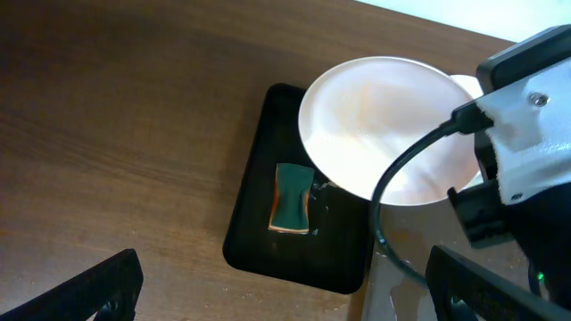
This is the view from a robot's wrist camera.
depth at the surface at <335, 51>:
52 cm
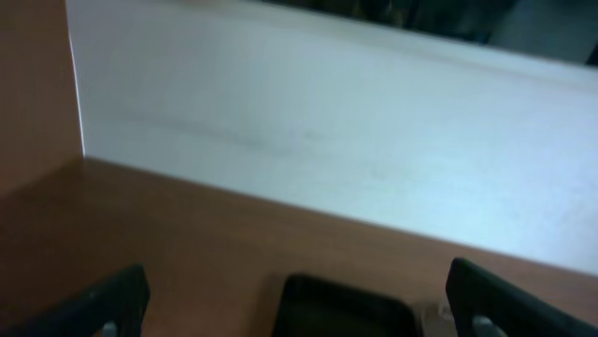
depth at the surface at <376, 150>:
61 cm
